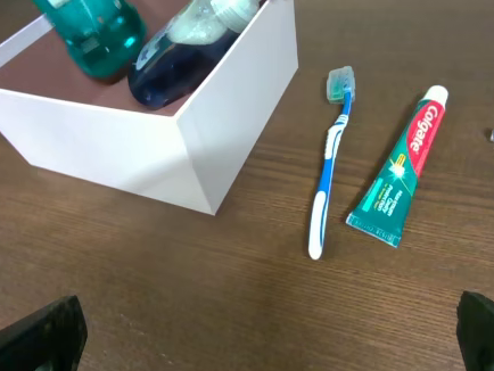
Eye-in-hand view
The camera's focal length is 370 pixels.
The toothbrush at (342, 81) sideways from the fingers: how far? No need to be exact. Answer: Just about 7 centimeters right.
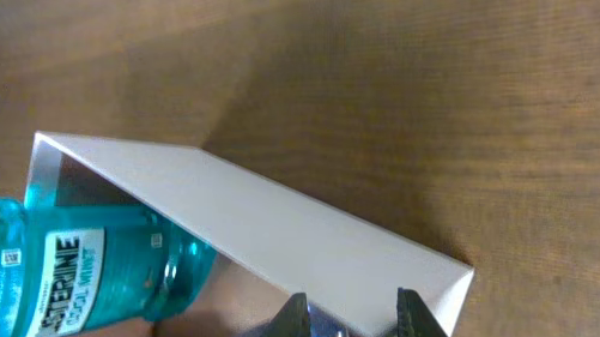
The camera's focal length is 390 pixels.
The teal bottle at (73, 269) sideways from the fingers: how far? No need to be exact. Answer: Just about 12 centimeters left.
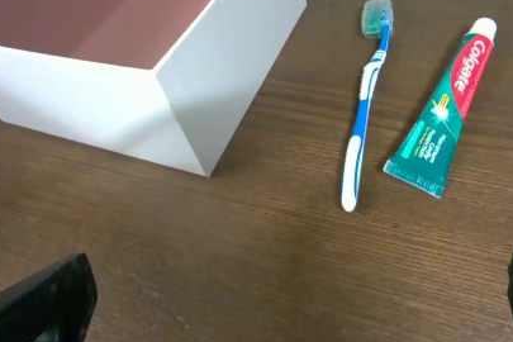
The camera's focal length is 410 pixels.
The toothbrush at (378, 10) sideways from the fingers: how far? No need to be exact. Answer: Just about 7 centimeters right.
